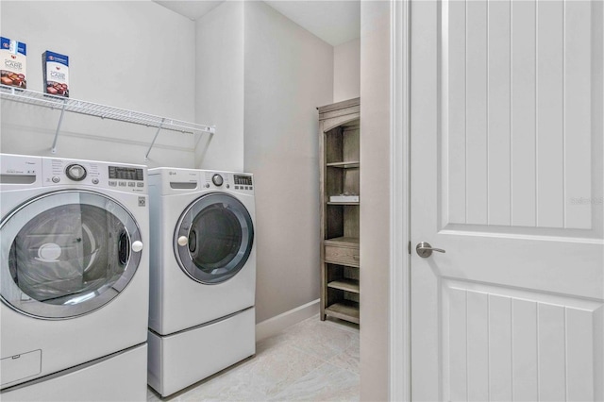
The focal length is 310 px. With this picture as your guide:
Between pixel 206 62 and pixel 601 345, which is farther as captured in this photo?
pixel 206 62

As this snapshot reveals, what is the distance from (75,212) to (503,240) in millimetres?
1718

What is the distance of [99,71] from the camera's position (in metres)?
2.03

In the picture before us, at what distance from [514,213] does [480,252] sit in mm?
175

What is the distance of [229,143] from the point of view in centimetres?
231

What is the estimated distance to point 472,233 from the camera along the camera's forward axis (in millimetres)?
1147

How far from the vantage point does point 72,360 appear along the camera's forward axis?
133 cm

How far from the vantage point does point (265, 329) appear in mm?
2352

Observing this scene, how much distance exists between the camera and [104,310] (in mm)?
1414

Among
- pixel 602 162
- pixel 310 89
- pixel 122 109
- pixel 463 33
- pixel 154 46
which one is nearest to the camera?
pixel 602 162

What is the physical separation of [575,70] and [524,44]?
0.17 metres

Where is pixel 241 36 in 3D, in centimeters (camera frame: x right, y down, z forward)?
(-44, -119, 223)

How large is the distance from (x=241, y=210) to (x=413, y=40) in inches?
51.2

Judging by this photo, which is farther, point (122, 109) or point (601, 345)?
point (122, 109)

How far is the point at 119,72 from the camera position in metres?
2.12

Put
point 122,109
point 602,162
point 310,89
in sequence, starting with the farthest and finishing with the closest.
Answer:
point 310,89, point 122,109, point 602,162

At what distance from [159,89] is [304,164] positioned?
1.28 metres

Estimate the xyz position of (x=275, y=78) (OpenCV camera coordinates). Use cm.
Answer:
(-21, -98, 247)

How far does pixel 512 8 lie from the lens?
1.06 metres

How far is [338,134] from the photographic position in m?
2.89

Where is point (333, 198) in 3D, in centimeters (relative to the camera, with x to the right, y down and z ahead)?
(28, -2, 270)

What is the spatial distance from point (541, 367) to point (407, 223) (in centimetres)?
64

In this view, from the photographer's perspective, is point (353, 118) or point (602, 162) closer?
point (602, 162)
